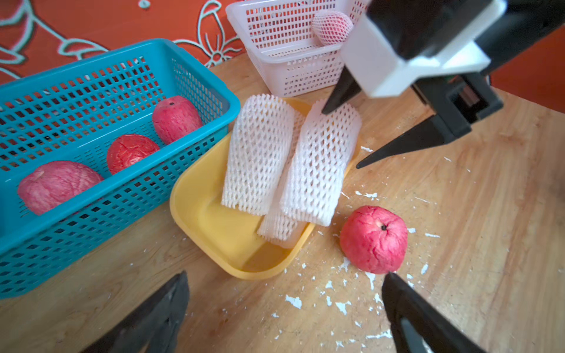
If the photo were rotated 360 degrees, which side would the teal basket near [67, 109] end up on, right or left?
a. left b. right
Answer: a. left
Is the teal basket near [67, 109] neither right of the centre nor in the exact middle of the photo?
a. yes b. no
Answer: a. yes
